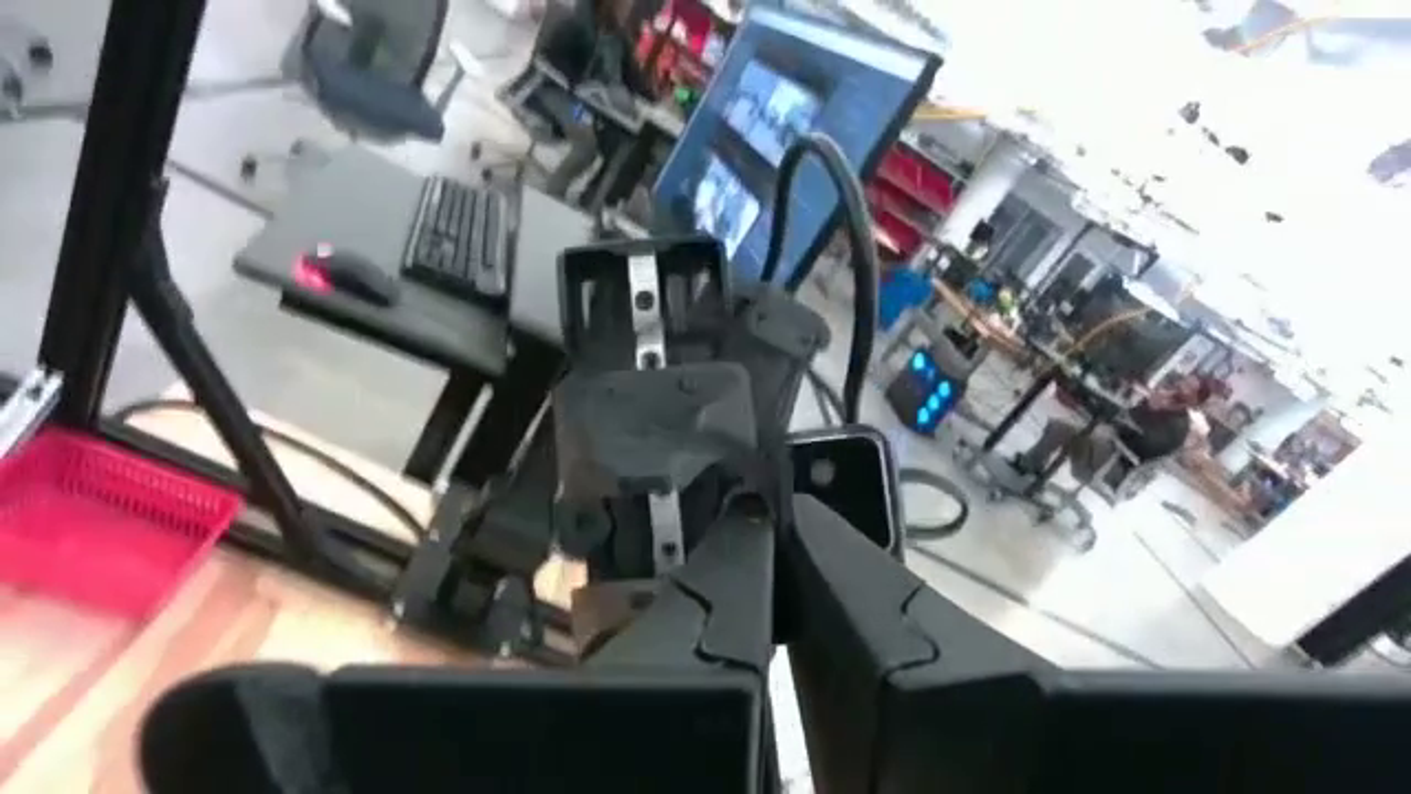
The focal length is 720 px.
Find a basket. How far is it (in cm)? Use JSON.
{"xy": [115, 521], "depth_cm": 59.2}
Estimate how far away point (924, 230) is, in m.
5.793
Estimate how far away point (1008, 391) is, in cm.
539.6
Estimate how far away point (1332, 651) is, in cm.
477.8
